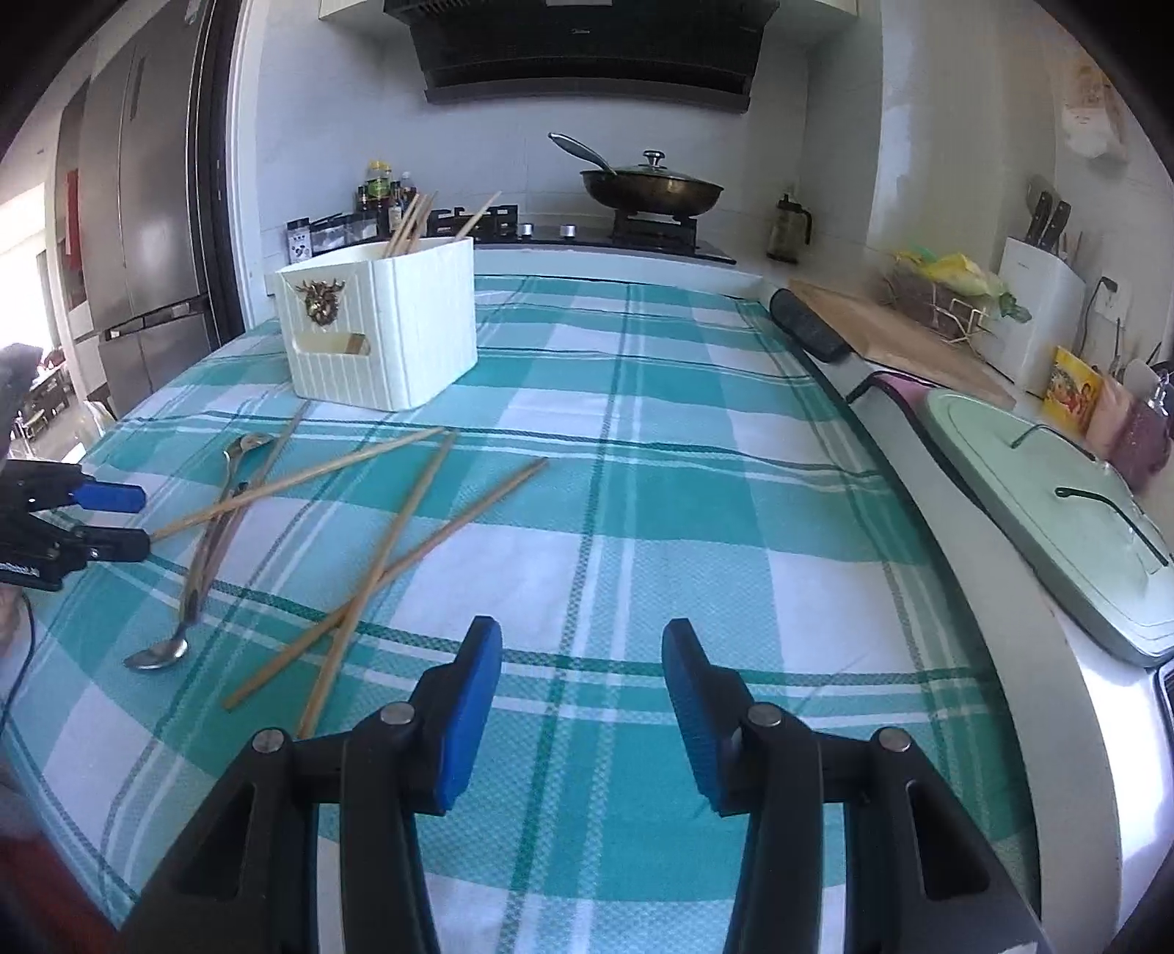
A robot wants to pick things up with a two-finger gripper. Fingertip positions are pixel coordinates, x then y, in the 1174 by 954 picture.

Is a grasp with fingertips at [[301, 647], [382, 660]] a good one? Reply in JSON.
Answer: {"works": true}

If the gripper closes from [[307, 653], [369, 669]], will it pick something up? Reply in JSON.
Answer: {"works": true}

